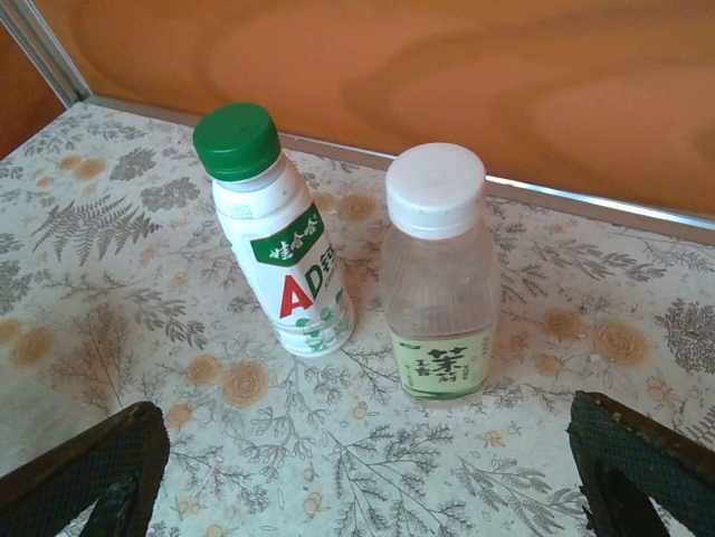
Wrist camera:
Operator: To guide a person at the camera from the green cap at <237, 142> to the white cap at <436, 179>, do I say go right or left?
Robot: Right
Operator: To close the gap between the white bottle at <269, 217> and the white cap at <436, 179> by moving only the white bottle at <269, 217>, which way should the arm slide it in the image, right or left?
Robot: Right
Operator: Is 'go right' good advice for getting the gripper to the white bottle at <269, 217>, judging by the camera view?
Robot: No
